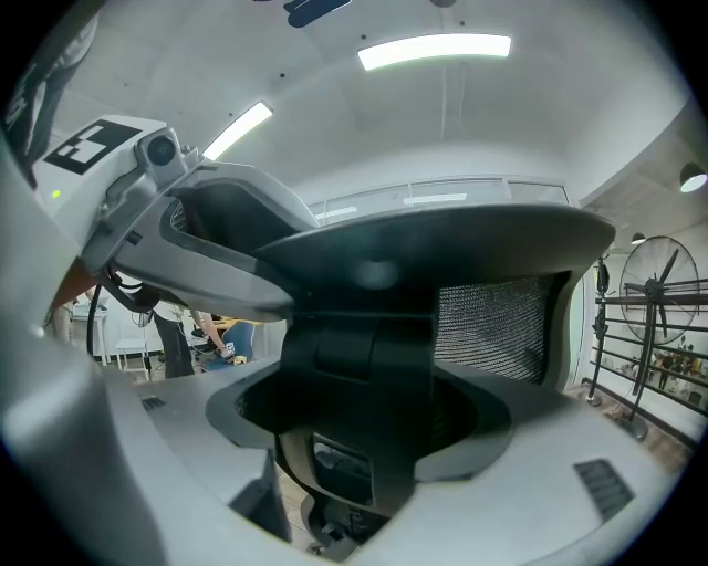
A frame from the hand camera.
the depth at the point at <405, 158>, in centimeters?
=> 174.0 centimeters
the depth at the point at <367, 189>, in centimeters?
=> 187.1 centimeters
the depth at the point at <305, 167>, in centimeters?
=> 226.0 centimeters
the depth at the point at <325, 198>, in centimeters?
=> 208.9 centimeters
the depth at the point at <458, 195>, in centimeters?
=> 151.8 centimeters
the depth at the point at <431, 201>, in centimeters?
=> 161.7 centimeters
